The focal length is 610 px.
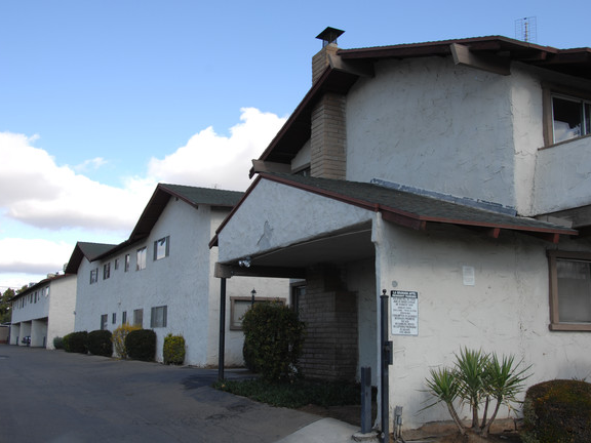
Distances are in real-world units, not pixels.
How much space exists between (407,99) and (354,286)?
412 cm

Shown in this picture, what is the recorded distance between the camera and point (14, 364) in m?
24.9

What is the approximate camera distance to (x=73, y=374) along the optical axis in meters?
18.8

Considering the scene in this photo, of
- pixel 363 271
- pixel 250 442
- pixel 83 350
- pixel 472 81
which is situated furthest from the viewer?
pixel 83 350

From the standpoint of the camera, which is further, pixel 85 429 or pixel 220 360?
pixel 220 360

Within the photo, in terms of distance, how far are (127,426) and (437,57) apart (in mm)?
8683

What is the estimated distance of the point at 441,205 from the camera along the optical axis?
968cm

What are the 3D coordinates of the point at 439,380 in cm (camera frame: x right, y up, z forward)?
(186, -206, 785)

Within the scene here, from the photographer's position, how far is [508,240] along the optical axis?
939 centimetres

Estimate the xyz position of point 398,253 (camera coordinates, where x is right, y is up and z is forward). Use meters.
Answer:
(1.42, -0.44, 8.38)

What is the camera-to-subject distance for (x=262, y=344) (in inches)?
488

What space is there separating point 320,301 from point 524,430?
6548mm

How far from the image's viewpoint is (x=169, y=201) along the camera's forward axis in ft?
81.8

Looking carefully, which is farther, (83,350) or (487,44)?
(83,350)

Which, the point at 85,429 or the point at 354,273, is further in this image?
the point at 354,273

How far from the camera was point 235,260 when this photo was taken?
13198mm

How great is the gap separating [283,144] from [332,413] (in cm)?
839

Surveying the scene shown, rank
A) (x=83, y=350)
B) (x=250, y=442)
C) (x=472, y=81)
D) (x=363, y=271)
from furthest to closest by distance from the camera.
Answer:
(x=83, y=350) > (x=363, y=271) > (x=472, y=81) > (x=250, y=442)

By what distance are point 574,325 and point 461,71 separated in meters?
4.90

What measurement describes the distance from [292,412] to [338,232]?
307 centimetres

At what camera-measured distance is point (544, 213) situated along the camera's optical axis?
975cm

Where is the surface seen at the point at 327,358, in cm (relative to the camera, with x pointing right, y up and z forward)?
(70, -295, 1315)

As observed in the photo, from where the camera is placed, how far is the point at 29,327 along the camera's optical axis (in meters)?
59.1
